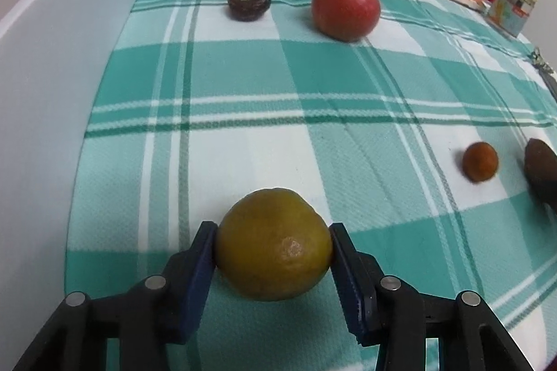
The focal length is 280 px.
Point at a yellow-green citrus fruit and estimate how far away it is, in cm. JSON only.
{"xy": [273, 245], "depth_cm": 9.3}
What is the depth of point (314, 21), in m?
0.248
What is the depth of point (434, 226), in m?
0.151
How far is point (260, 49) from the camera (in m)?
0.226
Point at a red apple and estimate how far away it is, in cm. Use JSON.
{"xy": [345, 9], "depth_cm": 21.6}
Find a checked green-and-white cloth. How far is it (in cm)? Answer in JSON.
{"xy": [229, 111], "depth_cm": 18.3}
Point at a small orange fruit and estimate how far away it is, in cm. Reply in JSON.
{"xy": [480, 162], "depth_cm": 16.2}
